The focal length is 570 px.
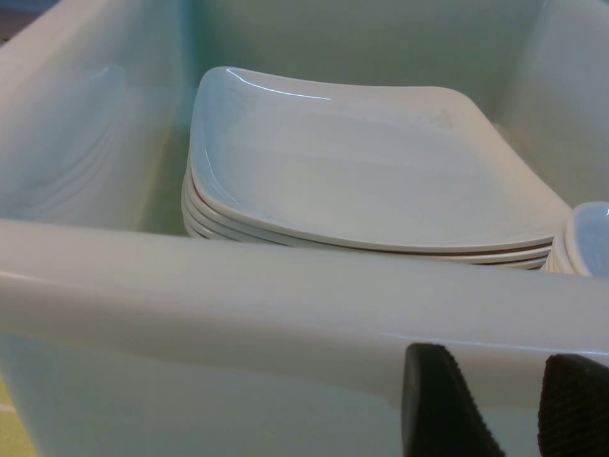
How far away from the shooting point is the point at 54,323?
0.402 ft

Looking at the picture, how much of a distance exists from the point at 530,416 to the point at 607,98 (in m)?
0.385

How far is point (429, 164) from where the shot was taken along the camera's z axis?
0.417m

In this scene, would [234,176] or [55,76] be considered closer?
[55,76]

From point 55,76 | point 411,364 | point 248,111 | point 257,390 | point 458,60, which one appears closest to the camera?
point 411,364

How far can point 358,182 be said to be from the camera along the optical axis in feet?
1.251

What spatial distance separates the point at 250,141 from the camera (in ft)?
1.338

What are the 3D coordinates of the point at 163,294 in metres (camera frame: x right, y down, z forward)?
(-0.030, 0.014, 0.120)

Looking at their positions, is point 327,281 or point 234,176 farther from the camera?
point 234,176

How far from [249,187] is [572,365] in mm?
258

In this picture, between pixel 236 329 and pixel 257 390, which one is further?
pixel 257 390

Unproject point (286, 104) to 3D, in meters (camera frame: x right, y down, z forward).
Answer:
(-0.015, -0.102, 0.472)

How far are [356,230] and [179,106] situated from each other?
242 millimetres

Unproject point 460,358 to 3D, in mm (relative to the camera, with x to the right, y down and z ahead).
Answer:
(32, 27, 117)

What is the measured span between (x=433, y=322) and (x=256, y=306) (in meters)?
0.037

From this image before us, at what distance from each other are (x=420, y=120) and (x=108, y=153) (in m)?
0.273

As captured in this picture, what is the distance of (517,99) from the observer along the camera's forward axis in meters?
0.584

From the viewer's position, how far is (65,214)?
0.228 m

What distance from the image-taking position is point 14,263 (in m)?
0.122

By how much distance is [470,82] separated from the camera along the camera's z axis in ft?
1.934

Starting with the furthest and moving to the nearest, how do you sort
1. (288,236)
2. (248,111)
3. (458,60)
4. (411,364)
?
(458,60) > (248,111) > (288,236) > (411,364)

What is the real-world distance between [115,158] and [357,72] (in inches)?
12.92

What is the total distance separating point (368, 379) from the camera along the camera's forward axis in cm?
12.0
